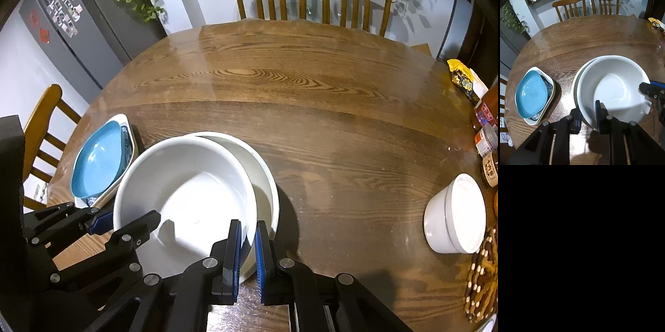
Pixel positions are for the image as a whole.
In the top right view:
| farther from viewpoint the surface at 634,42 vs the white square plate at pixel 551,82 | The surface at 634,42. |
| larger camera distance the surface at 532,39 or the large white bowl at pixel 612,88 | The surface at 532,39. |
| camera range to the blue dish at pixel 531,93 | 0.190 metres. |
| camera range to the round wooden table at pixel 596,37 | 0.244 metres. |
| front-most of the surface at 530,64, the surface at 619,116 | The surface at 619,116. |
